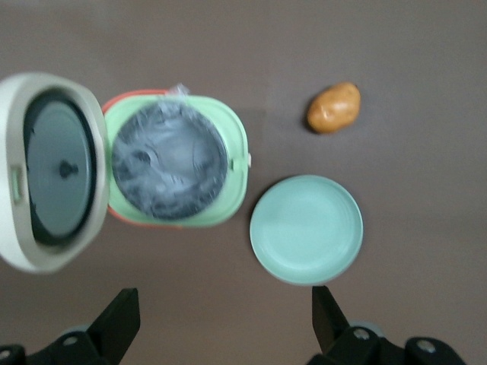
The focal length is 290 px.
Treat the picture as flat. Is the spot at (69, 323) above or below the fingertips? below
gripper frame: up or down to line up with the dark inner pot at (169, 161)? up
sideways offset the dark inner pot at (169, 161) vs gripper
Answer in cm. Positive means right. -8.1
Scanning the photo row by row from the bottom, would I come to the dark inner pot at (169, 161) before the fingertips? no
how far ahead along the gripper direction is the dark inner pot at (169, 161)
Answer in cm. 19.3
